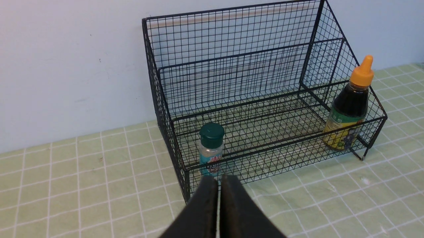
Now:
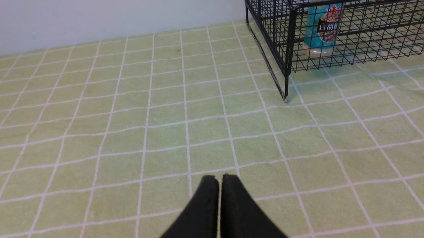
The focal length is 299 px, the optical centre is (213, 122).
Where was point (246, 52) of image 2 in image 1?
[159, 159]
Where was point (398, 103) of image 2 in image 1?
[264, 209]
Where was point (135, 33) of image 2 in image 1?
[58, 139]
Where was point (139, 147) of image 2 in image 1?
out of view
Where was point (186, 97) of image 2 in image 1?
[112, 214]
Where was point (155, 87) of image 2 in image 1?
[83, 205]
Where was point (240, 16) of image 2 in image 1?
[153, 117]
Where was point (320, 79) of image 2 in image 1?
hidden
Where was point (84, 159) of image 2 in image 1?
out of view
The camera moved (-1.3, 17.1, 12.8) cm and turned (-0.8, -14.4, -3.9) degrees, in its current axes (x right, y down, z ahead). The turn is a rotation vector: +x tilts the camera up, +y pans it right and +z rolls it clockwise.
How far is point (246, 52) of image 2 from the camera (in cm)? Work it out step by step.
In image 1: (159, 159)
Lens distortion: small
Without the rotation = (159, 159) rotated by (0.8, 14.4, 3.9) degrees = (233, 153)
Disparity in y = 153 − 52 = 101 px
Pixels from centre = 153 − 122 = 31 px
Depth = (focal length × move down − pixels from centre × move ahead) / disparity = (299 × 17.1 − 31 × 12.8) / 101 = (5112.9 − 396.8) / 101 = 4716.1 / 101 = 46.7 cm
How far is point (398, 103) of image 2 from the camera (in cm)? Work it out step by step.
In image 1: (264, 209)
Lens distortion: small
Without the rotation = (264, 209) rotated by (0.8, 14.4, 3.9) degrees = (340, 217)
Disparity in y = 217 − 103 = 114 px
Pixels from centre = 217 − 122 = 95 px
Depth = (focal length × move down − pixels from centre × move ahead) / disparity = (299 × 17.1 − 95 × 12.8) / 114 = (5112.9 − 1216) / 114 = 3896.9 / 114 = 34.2 cm
